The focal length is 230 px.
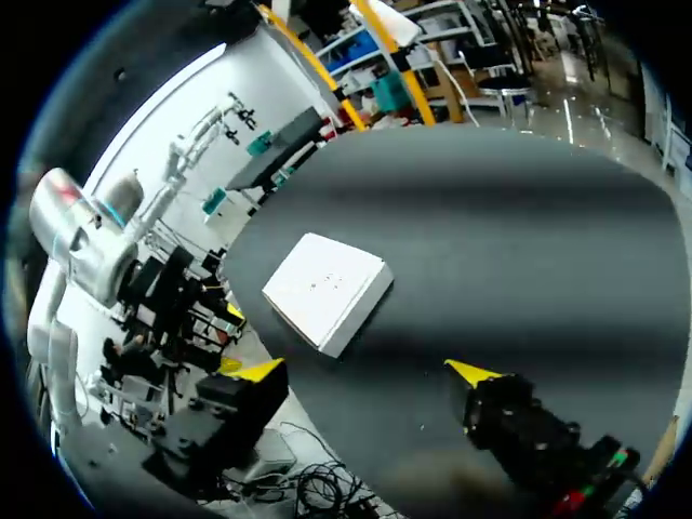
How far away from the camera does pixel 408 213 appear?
15.06 inches

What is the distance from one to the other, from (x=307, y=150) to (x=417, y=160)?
2896 mm

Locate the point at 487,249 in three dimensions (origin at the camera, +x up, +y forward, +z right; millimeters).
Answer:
(39, 275, 172)

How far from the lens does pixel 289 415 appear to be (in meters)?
1.008

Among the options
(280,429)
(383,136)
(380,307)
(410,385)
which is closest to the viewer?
(410,385)

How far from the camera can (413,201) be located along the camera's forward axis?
0.392 meters

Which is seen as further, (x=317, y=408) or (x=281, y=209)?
(x=281, y=209)

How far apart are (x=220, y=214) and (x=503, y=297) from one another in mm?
3037

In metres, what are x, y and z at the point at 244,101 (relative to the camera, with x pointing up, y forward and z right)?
(2.375, 2.044, -1.569)

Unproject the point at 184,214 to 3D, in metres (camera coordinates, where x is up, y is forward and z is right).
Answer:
(0.830, 2.228, -2.337)

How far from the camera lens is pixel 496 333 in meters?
0.217

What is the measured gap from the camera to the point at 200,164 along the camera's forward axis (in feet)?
6.880

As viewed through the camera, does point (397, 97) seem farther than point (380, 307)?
Yes

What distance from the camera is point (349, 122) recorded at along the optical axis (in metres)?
2.925

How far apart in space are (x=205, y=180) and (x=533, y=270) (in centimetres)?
327.4

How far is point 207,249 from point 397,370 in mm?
3304

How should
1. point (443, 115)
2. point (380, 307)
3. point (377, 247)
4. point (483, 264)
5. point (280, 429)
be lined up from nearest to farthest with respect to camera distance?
point (483, 264) → point (380, 307) → point (377, 247) → point (280, 429) → point (443, 115)

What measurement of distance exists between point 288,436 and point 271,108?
11.805 ft

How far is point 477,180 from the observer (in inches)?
13.54

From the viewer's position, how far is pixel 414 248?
13.24 inches

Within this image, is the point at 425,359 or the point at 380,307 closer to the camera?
the point at 425,359

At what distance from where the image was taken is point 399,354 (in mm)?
262

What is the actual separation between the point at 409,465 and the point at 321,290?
26.0 cm
